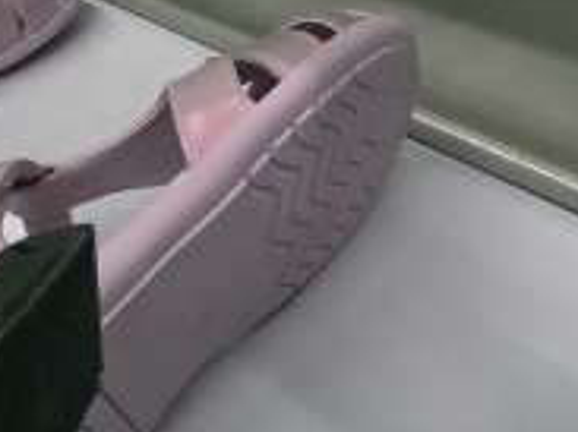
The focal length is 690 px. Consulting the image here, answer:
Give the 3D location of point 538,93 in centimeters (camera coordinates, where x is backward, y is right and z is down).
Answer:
(-24.4, 8.9, -4.4)

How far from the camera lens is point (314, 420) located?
0.165m

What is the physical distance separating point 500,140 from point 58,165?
0.458 ft

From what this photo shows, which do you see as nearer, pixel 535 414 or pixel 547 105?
pixel 535 414

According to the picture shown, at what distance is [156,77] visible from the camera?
0.932 ft

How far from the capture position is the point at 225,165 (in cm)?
13.6

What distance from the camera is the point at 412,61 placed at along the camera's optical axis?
181 mm

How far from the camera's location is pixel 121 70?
29.1 centimetres

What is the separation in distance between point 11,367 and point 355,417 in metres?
0.109

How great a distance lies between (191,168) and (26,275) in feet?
0.201

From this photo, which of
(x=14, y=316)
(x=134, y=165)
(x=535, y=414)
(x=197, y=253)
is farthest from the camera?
(x=134, y=165)

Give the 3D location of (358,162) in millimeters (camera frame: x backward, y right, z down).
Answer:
(-176, 18, -14)

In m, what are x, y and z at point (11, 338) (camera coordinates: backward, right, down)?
(-0.070, -0.028, 0.012)

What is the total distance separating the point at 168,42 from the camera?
0.304 meters

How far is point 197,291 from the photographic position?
144 millimetres

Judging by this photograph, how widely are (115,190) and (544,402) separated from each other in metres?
0.121

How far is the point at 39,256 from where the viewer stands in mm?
84

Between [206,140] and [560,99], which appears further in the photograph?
[560,99]

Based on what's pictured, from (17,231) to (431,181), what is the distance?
5.35 inches

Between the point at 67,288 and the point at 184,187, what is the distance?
0.053 metres

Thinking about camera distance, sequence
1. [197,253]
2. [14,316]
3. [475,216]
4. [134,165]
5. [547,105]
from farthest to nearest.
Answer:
[547,105] > [475,216] > [134,165] > [197,253] > [14,316]

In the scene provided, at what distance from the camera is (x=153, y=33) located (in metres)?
0.313

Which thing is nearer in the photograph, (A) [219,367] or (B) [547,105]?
(A) [219,367]
